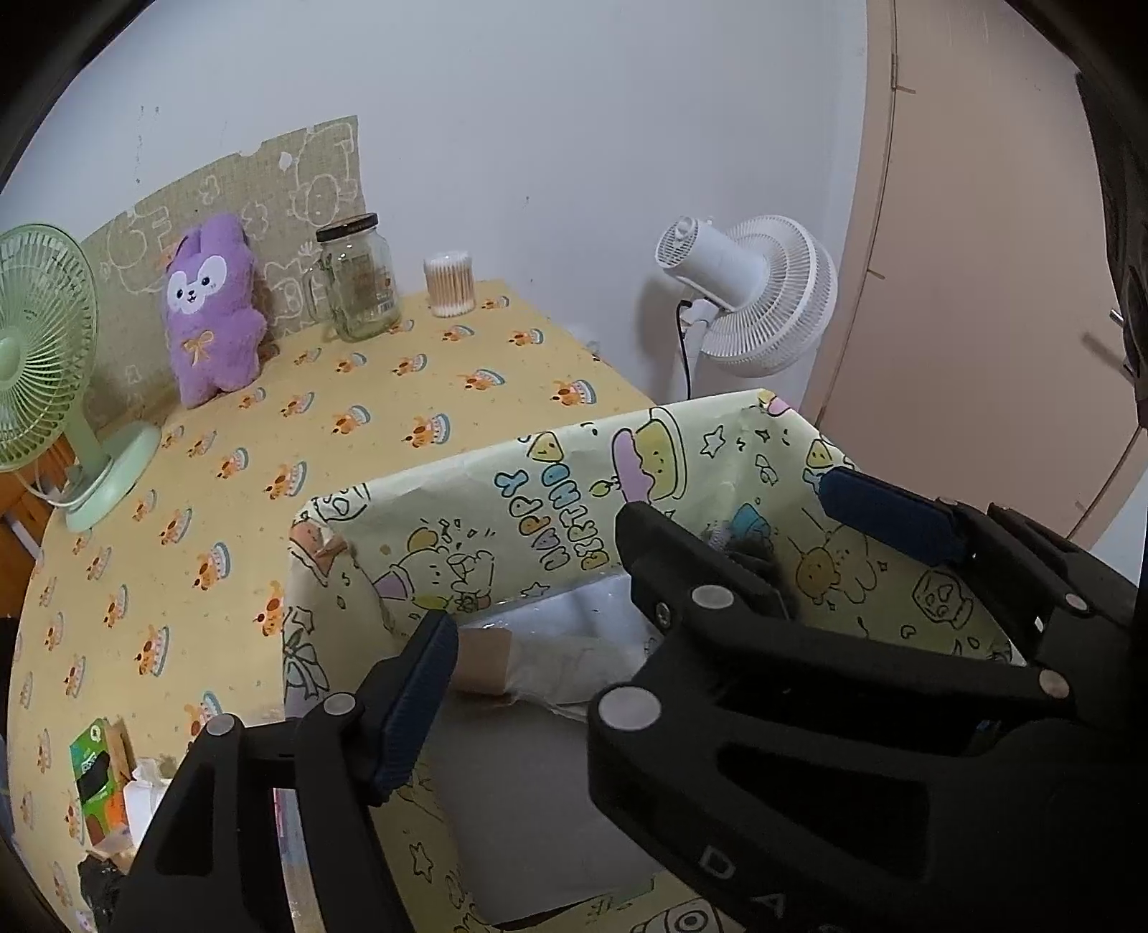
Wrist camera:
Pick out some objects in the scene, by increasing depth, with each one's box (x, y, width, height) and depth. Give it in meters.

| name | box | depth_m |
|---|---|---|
| yellow cartoon print box | [281, 390, 730, 543] | 0.161 |
| clear plastic bag | [464, 573, 196, 148] | 0.172 |
| glass jar | [303, 213, 96, 129] | 0.377 |
| cotton swab container | [424, 251, 51, 66] | 0.444 |
| white fan | [655, 215, 182, 184] | 0.560 |

